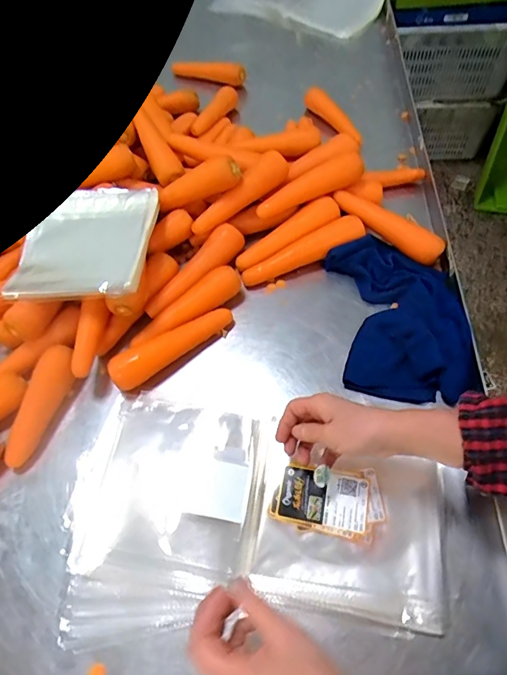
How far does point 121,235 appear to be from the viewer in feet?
2.167

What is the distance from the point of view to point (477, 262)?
1.953m

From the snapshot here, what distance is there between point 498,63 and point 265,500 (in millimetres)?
2288

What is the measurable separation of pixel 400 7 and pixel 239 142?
1.363m

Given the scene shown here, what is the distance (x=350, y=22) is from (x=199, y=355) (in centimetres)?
102.6

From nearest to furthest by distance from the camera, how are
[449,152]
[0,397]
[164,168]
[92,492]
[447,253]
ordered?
[92,492] < [0,397] < [447,253] < [164,168] < [449,152]

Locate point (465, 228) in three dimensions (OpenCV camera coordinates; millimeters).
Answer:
(1017, -524, 2096)

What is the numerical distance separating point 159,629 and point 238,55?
51.01 inches

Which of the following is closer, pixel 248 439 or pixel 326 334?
pixel 248 439

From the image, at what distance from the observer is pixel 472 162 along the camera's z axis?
2.503 m

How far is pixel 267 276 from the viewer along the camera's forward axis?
26.82 inches

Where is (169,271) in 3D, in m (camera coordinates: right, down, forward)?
(-0.133, -0.104, 0.690)

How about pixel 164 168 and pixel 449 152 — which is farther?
pixel 449 152

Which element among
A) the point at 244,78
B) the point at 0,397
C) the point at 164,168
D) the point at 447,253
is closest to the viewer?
the point at 0,397

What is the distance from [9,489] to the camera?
1.826 feet

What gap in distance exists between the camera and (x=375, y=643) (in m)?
0.435

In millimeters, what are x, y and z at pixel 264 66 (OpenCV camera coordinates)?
(30, -727, 1168)

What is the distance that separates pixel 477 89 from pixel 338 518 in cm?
247.2

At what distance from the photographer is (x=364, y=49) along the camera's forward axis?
3.469 feet

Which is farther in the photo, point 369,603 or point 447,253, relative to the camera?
point 447,253

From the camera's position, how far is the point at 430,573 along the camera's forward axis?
45.0 centimetres

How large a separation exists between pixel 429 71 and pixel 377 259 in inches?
75.39

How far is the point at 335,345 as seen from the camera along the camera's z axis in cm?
62.1
